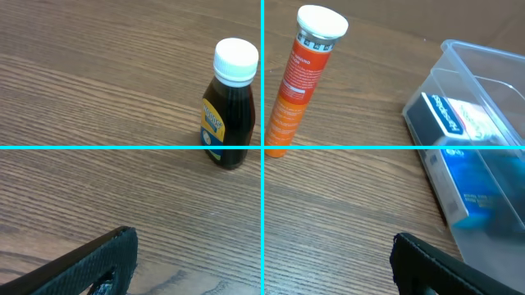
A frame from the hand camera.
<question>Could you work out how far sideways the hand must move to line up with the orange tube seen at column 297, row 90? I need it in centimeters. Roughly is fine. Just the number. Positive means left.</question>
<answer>-3</answer>
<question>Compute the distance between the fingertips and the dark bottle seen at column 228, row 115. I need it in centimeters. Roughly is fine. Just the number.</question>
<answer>12</answer>
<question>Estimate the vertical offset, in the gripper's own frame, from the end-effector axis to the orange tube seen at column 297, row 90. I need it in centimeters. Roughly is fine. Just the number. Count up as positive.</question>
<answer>+2</answer>
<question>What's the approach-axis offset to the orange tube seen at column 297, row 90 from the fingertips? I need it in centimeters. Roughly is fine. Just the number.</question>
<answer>13</answer>
